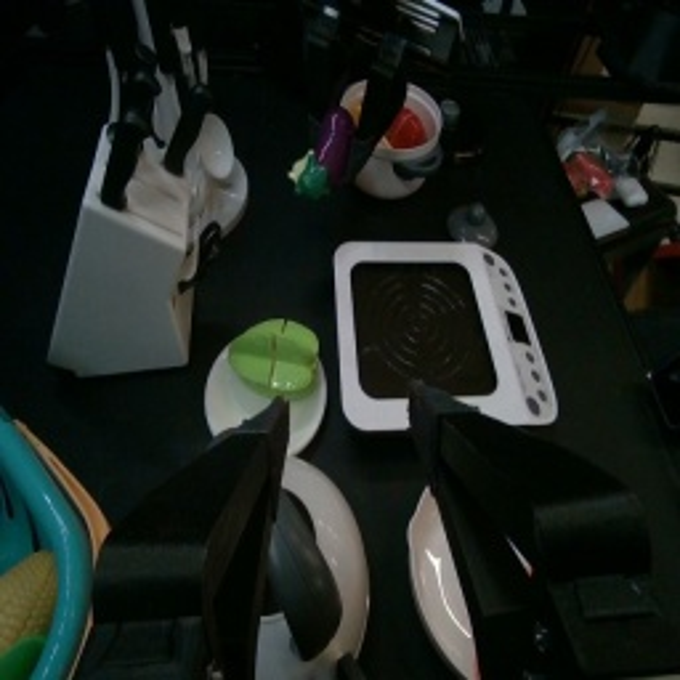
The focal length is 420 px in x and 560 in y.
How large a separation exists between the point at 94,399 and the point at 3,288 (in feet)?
0.454

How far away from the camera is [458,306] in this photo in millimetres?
374

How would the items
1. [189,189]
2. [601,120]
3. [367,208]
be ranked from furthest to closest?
[601,120], [367,208], [189,189]

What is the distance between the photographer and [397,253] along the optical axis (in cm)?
39.7

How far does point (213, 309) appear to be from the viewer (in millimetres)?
387

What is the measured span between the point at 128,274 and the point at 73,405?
108 millimetres

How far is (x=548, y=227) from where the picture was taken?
48.4cm

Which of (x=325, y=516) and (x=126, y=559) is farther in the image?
(x=325, y=516)

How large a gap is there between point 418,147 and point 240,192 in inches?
7.78

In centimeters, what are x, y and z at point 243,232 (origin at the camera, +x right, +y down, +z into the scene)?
(-10.5, -8.8, 44.1)

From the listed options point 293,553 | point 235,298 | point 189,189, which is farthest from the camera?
point 235,298

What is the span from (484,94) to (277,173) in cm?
34.3

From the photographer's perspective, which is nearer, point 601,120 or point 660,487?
point 660,487

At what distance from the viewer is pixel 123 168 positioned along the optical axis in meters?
0.237

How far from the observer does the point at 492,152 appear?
549 millimetres

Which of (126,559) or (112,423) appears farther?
(112,423)

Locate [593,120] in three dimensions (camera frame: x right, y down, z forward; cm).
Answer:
(57.5, -38.2, 94.2)

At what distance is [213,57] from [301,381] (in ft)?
1.543

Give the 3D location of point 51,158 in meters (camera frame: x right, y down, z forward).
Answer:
(-0.330, -0.158, 0.468)

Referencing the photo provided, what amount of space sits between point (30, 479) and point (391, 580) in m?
0.217

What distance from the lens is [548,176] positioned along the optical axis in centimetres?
53.1

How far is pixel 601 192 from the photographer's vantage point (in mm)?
836

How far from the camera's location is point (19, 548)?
264 millimetres
